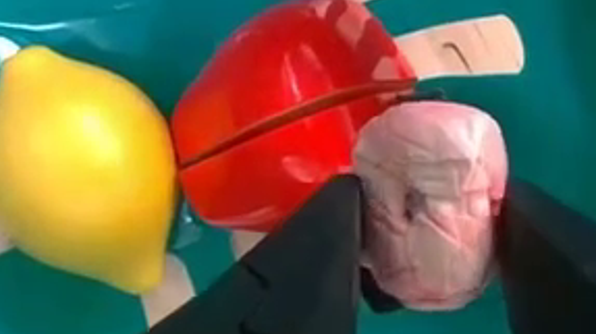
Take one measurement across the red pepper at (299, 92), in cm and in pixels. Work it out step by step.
Real size ≈ 6.0 cm
Opposite edges: (182, 188), (380, 27)
Apparent size = √((380 - 182)² + (188 - 27)²) = 255 px
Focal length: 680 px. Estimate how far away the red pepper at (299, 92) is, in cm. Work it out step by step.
Distance = focal length · real size / apparent size = 680 · 6.0 / 255 = 16.0 cm
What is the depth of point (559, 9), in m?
0.13
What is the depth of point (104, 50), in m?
0.19
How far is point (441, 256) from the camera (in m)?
0.10
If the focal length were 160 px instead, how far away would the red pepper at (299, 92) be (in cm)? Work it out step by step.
Distance = focal length · real size / apparent size = 160 · 6.0 / 255 = 3.8 cm
